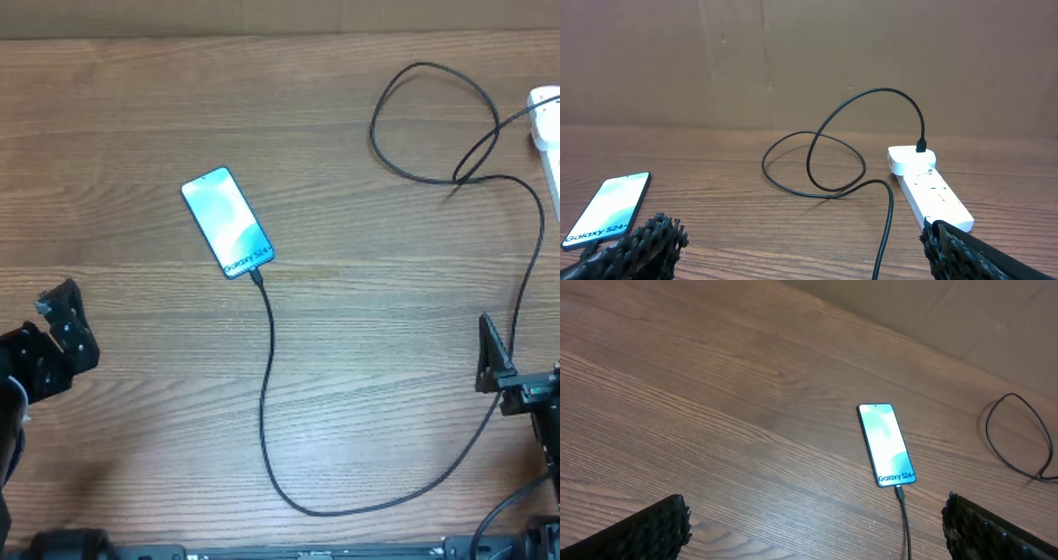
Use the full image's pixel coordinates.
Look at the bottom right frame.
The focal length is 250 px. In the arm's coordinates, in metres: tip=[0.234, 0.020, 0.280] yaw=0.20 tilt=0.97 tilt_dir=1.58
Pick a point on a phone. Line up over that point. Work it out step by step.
Phone: at (886, 445)
Going straight down, the gripper lands at: (752, 541)
Error right in the image ≈ 0.220 m
Error up in the image ≈ 0.161 m
Image right, in the arm's axes = (cos(yaw), sin(yaw)) = (cos(0.20), sin(0.20)) = (0.980, 0.199)
Image up, in the arm's axes = (-sin(yaw), cos(yaw)) = (-0.199, 0.980)
Move = error right × image right + error up × image up = 0.220 × (0.980, 0.199) + 0.161 × (-0.199, 0.980) = (0.184, 0.202) m
New position = tip + move = (0.234, 0.020) + (0.184, 0.202) = (0.418, 0.222) m
Length of the move = √(0.184² + 0.202²) = 0.273 m
Lined up before moving (within 0.02 m)? 0.273 ≥ 0.02, so no
